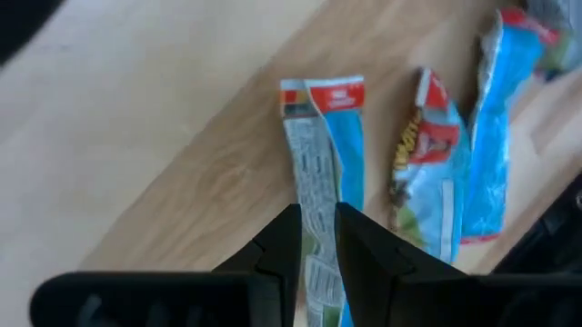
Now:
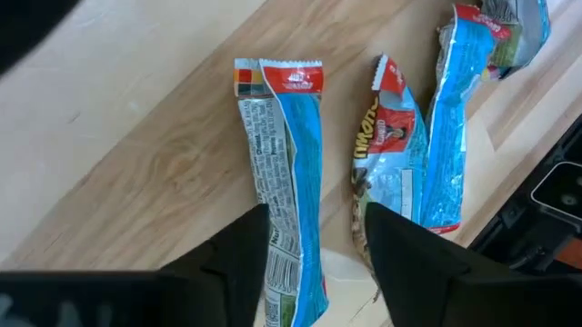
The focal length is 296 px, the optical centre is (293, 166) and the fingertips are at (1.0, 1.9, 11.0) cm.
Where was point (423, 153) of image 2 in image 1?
[465, 164]
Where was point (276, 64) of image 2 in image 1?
[321, 83]
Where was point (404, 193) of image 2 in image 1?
[444, 203]
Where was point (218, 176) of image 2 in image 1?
[262, 191]
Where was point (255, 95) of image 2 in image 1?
[300, 115]
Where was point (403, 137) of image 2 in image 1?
[446, 150]
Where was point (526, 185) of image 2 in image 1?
[571, 189]
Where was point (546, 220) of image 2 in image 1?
out of view
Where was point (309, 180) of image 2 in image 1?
[353, 195]
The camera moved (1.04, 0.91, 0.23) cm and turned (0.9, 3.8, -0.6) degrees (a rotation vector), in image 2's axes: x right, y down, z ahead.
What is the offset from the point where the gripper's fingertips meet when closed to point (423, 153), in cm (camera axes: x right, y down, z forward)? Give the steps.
Same point in image 1: (465, 164)
Lens distortion: small
Without the rotation = (465, 164) rotated by (-0.9, -3.8, 0.6) degrees = (440, 170)
Shift in x = 440 - 423 = 17 px
Pixels from centre = 440 - 293 = 147 px
Depth = (focal length * move right - pixels from centre * move ahead) / shift = (296 * 1.04 - 147 * 0.23) / 17 = (307.84 - 33.81) / 17 = 274.03 / 17 = 16.1 cm
Right of the camera = (x - centre x) * depth / focal length = (423 - 293) * 16.1 / 296 = 7.1 cm
Down from the camera = (y - centre y) * depth / focal length = (153 - 166) * 16.1 / 296 = -0.7 cm
Offset = (right, down, depth) - fingertips = (7.1, -0.7, 16.1) - (1.0, 1.9, 11.0) = (6.1, -2.6, 5.1) cm
If I closed now, would that point be between the fingertips? no
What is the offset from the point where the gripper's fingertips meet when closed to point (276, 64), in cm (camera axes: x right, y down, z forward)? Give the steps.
Same point in image 1: (321, 83)
Lens distortion: small
Without the rotation = (321, 83) rotated by (-0.9, -3.8, 0.6) degrees = (302, 89)
Shift in x = 302 - 276 = 26 px
Pixels from centre = 302 - 293 = 9 px
Depth = (focal length * move right - pixels from centre * move ahead) / shift = (296 * 1.04 - 9 * 0.23) / 26 = (307.84 - 2.07) / 26 = 305.77 / 26 = 11.8 cm
Right of the camera = (x - centre x) * depth / focal length = (276 - 293) * 11.8 / 296 = -0.7 cm
Down from the camera = (y - centre y) * depth / focal length = (64 - 166) * 11.8 / 296 = -4.1 cm
Offset = (right, down, depth) - fingertips = (-0.7, -4.1, 11.8) - (1.0, 1.9, 11.0) = (-1.7, -6.0, 0.8) cm
If I closed now, would that point be between the fingertips? no
